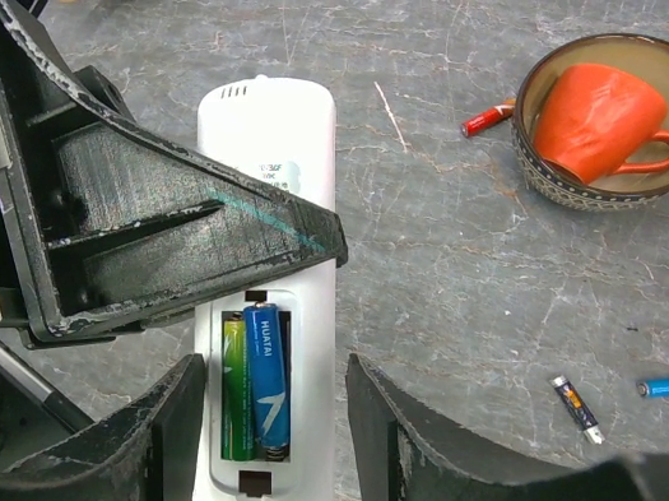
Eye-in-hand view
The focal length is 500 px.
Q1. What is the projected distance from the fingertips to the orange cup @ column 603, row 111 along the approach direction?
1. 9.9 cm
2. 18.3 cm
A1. 2

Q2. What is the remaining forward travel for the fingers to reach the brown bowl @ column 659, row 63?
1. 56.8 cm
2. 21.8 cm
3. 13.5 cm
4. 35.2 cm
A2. 2

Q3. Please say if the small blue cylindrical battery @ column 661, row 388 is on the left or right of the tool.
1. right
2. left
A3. 1

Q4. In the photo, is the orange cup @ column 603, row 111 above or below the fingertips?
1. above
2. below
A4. 1

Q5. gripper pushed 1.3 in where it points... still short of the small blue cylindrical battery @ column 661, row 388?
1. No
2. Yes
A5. 2

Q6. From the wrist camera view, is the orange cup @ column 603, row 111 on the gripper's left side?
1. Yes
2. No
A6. 2

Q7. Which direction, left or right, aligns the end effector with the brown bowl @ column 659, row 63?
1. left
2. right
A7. 2

